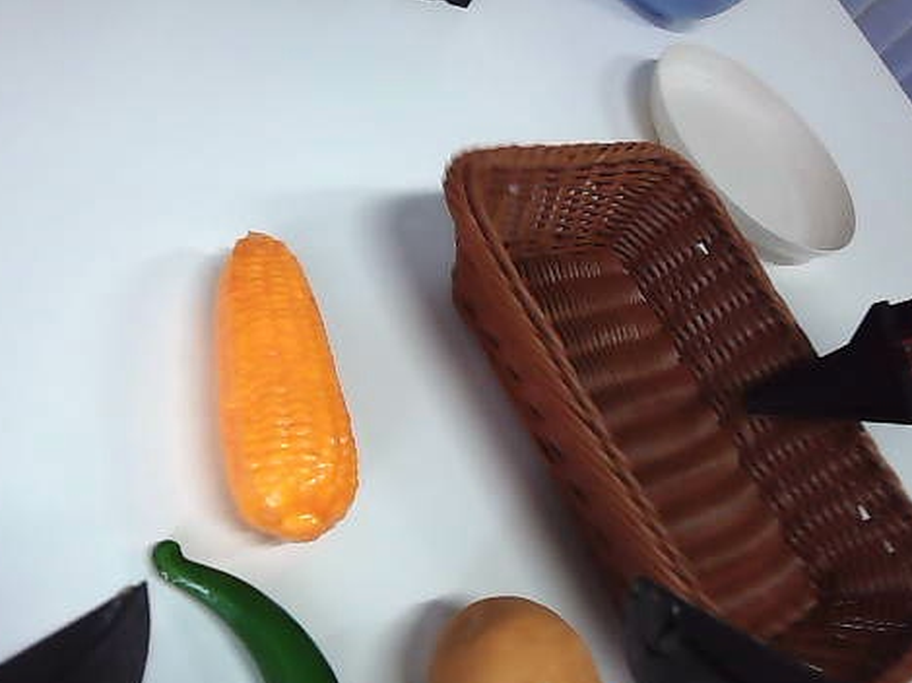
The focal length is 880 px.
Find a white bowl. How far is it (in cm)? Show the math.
Location: (753, 152)
Endpoints: (662, 55), (840, 249)
Apparent size = √((840 − 662)² + (249 − 55)²) = 263 px
Real size ≈ 20.0 cm
Depth = focal length × real size ÷ apparent size = 880 × 20.0 ÷ 263 = 66.9 cm
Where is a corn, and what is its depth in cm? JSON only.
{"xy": [282, 385], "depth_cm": 32.5}
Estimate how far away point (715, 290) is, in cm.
46.9
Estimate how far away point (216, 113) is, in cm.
44.3
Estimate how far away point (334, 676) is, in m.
0.31
